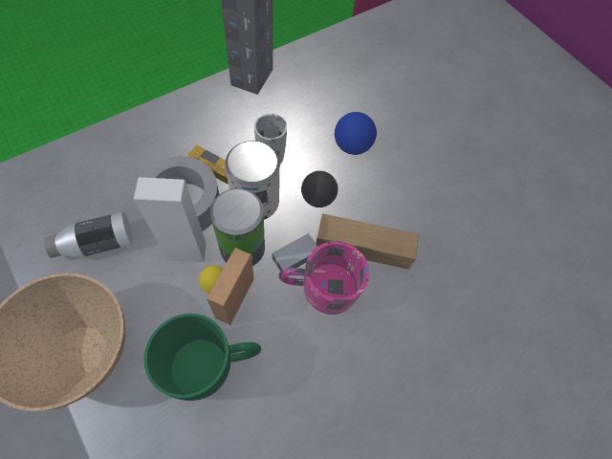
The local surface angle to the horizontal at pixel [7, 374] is 67°.
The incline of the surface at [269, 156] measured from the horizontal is 1°.
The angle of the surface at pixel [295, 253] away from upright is 90°.
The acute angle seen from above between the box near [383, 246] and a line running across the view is 12°.
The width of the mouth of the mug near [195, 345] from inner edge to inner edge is 3.4 inches.
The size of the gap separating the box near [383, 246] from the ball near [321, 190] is 0.8 inches.
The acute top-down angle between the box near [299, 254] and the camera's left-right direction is 32°.
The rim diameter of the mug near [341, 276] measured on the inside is 3.0 inches.
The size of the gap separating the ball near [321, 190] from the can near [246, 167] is 1.3 inches.
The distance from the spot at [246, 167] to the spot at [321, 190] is 4.8 inches.
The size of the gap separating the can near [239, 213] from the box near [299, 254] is 0.5 inches.
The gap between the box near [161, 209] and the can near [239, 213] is 0.8 inches.
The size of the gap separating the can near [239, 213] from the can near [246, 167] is 0.5 inches.
